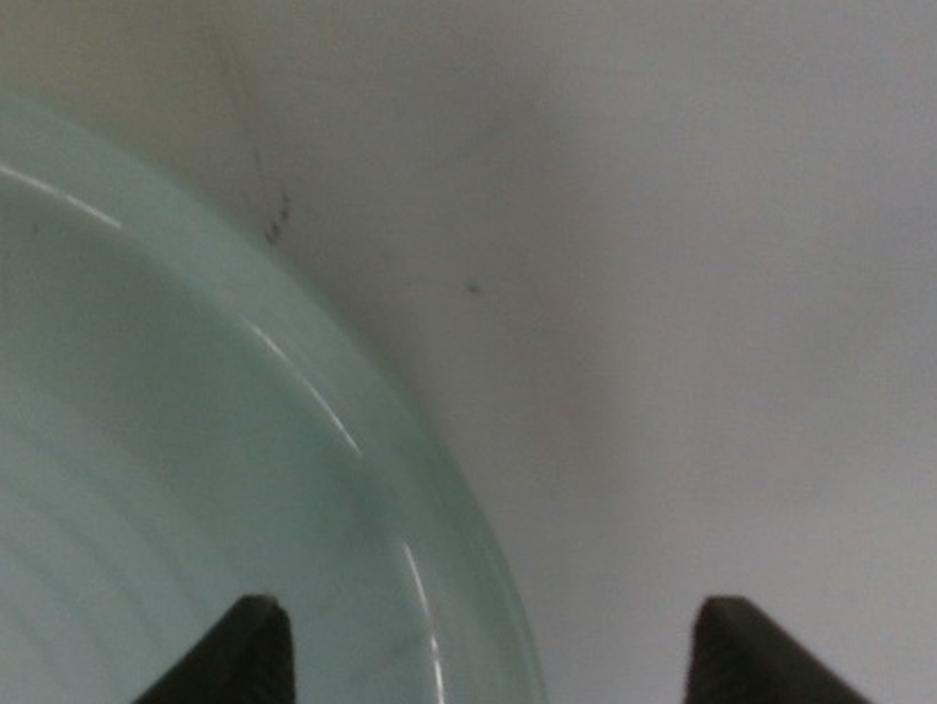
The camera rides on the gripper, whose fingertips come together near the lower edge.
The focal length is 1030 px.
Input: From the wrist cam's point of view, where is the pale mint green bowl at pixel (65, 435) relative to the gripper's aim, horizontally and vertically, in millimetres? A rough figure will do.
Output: Left 53 mm, up 21 mm.
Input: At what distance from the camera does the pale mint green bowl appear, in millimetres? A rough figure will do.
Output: Approximately 129 mm.
